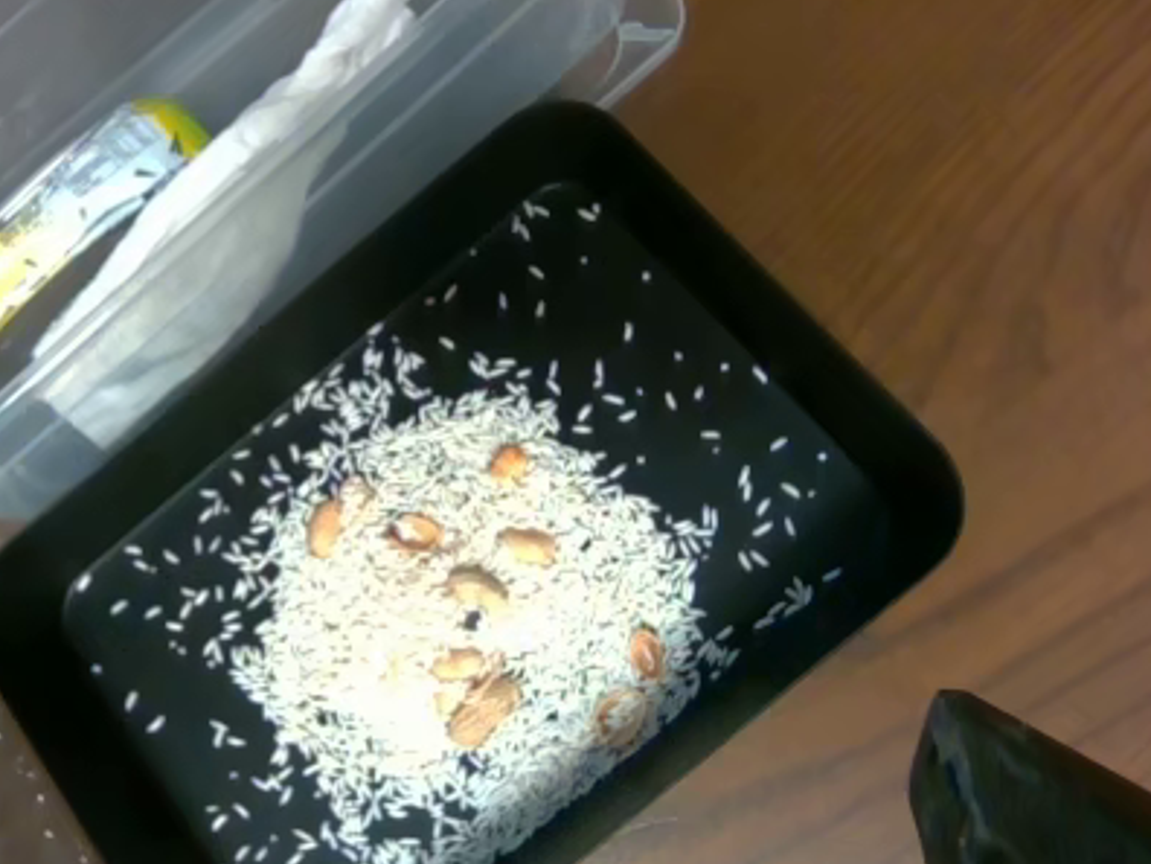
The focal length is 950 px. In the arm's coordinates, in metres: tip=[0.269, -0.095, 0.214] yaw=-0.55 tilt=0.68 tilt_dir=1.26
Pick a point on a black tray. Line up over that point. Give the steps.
Black tray: pixel (556, 225)
Spot straight below the gripper: (565, 684)
Error right in the picture ≈ 0.001 m
Error up in the picture ≈ 0.158 m
Picture right, in the arm's axes = (cos(yaw), sin(yaw)) = (cos(-0.55), sin(-0.55)) = (0.853, -0.523)
Picture up, in the arm's axes = (-sin(yaw), cos(yaw)) = (0.523, 0.853)
Move = error right * picture right + error up * picture up = 0.001 * (0.853, -0.523) + 0.158 * (0.523, 0.853) = (0.083, 0.134) m
Target = tip + move = (0.269, -0.095) + (0.083, 0.134) = (0.352, 0.039) m
Length of the move = sqrt(0.083^2 + 0.134^2) = 0.158 m
Lined up already (within 0.02 m)? 0.158 >= 0.02, so no
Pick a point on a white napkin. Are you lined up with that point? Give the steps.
White napkin: pixel (184, 315)
Spot straight below the gripper: (565, 684)
Error right in the picture ≈ -0.117 m
Error up in the picture ≈ 0.115 m
Picture right, in the arm's axes = (cos(yaw), sin(yaw)) = (cos(-0.55), sin(-0.55)) = (0.853, -0.523)
Picture up, in the arm's axes = (-sin(yaw), cos(yaw)) = (0.523, 0.853)
Move = error right * picture right + error up * picture up = -0.117 * (0.853, -0.523) + 0.115 * (0.523, 0.853) = (-0.040, 0.159) m
Target = tip + move = (0.269, -0.095) + (-0.040, 0.159) = (0.229, 0.064) m
Length of the move = sqrt((-0.040)^2 + 0.159^2) = 0.164 m
Lined up (within 0.02 m)? 0.164 >= 0.02, so no
